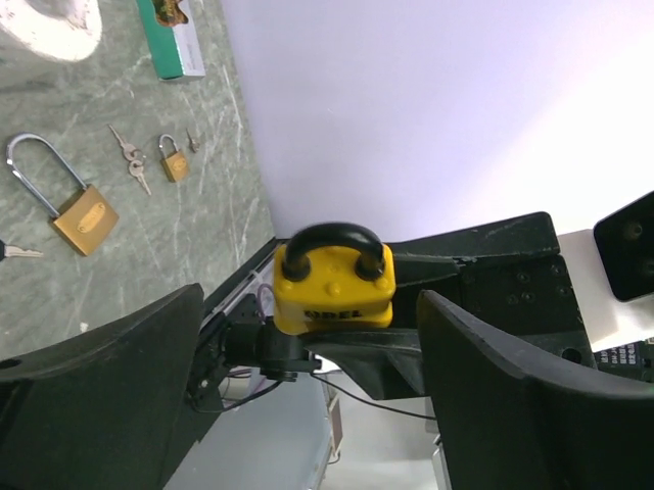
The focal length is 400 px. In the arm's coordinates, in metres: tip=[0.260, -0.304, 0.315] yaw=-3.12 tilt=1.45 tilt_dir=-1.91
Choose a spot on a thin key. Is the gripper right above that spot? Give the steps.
Thin key: pixel (135, 167)
Going straight down, the gripper lands at: (309, 295)
Offset right in the image: about 0.170 m, after correcting for the viewing angle (in raw pixels, the point is left of the landing spot)
Offset up in the image: about 0.195 m
Image right, in the arm's axes = (cos(yaw), sin(yaw)) = (cos(-3.12), sin(-3.12)) = (-1.000, -0.022)
Image up, in the arm's axes = (-sin(yaw), cos(yaw)) = (0.022, -1.000)
Move = offset right * image right + offset up * image up = 0.170 * (-1.000, -0.022) + 0.195 * (0.022, -1.000) = (-0.166, -0.199) m
New position = tip + move = (0.260, -0.304) + (-0.166, -0.199) = (0.094, -0.503) m
Distance to move = sqrt((-0.166)^2 + (-0.199)^2) = 0.259 m
Lined up (within 0.02 m)? 0.259 >= 0.02, so no
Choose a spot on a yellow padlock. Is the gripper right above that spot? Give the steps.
Yellow padlock: pixel (85, 219)
Going straight down, the gripper lands at: (309, 295)
Offset right in the image: about 0.115 m, after correcting for the viewing angle (in raw pixels, the point is left of the landing spot)
Offset up in the image: about 0.110 m
Image right, in the arm's axes = (cos(yaw), sin(yaw)) = (cos(-3.12), sin(-3.12)) = (-1.000, -0.022)
Image up, in the arm's axes = (-sin(yaw), cos(yaw)) = (0.022, -1.000)
Move = offset right * image right + offset up * image up = 0.115 * (-1.000, -0.022) + 0.110 * (0.022, -1.000) = (-0.113, -0.113) m
New position = tip + move = (0.260, -0.304) + (-0.113, -0.113) = (0.147, -0.417) m
Distance to move = sqrt((-0.113)^2 + (-0.113)^2) = 0.160 m
Lined up (within 0.02 m)? 0.160 >= 0.02, so no
